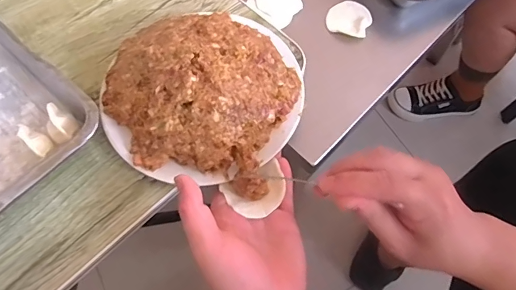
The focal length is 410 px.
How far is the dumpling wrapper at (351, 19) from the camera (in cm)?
57.4
